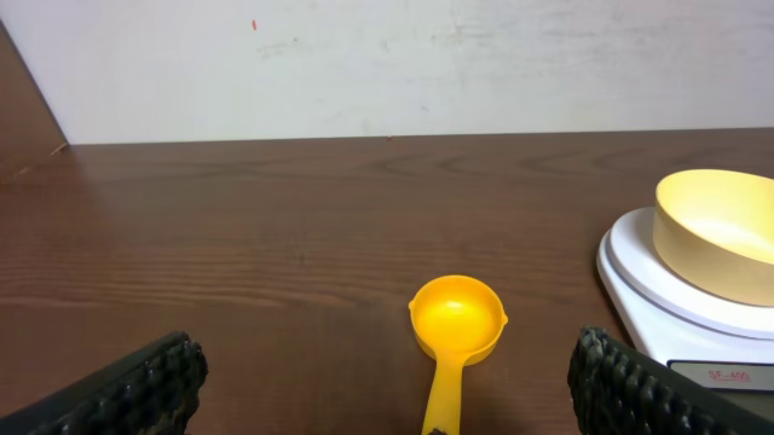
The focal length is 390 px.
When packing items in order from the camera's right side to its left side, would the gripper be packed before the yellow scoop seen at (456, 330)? No
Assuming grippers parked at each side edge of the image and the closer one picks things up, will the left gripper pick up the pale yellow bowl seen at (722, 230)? No
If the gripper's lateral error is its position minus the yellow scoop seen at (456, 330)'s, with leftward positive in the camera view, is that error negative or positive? Positive
